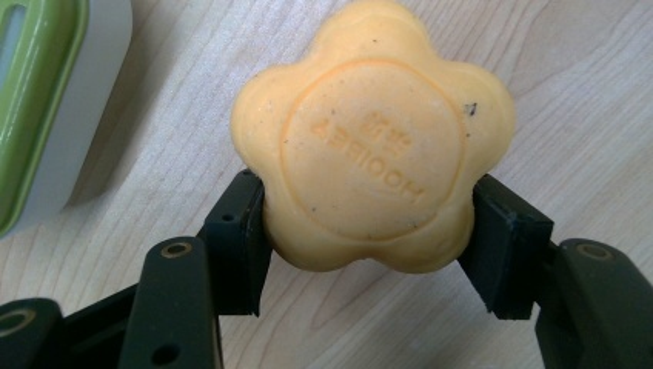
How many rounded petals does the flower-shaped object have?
It has five rounded petals.
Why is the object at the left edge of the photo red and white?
It's green and white, not red
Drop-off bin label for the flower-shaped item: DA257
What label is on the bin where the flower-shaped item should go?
The bin's label is DA257.
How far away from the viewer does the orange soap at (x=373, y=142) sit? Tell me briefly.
Roughly 2.4 in from the viewpoint.
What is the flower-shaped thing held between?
Two black gripper fingers
